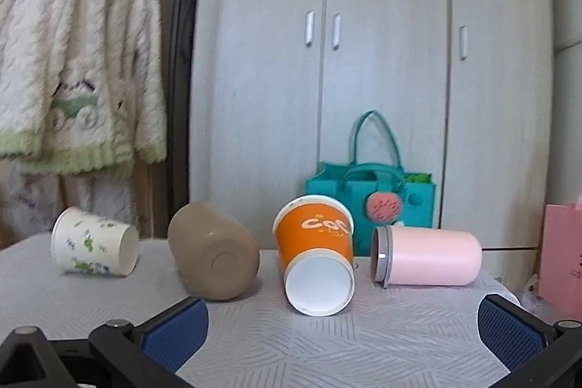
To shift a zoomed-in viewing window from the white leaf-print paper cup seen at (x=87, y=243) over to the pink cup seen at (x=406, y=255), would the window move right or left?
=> Right.
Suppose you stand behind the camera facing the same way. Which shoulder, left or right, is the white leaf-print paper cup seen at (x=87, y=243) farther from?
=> Right.
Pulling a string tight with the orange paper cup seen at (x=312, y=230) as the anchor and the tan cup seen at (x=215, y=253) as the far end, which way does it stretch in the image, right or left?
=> Left.
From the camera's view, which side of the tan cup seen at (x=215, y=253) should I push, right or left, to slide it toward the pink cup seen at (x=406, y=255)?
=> Left.
